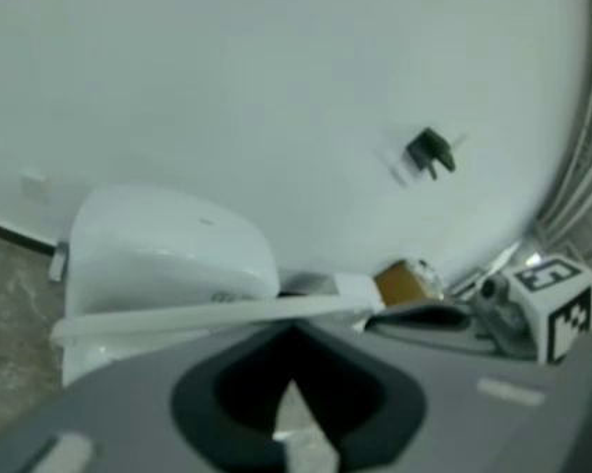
### what depth is the point at (x=437, y=97) at
46.9 cm

### Need depth of the point at (x=102, y=165) from the camera.
37.9 cm

### Tell me which of the point at (x=353, y=72) and the point at (x=195, y=189) sits nearer to the lens.
the point at (x=353, y=72)

### Looking at this photo, what's the depth of the point at (x=164, y=133)?
38.1 cm

